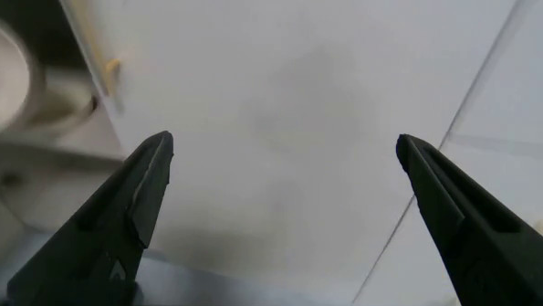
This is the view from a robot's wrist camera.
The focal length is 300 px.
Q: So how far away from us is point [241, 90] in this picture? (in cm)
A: About 31.3 centimetres
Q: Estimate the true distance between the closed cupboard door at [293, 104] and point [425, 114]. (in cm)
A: About 13.2 centimetres
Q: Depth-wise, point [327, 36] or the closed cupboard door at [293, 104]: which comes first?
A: Point [327, 36]
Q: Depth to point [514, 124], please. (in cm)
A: About 29.4 centimetres
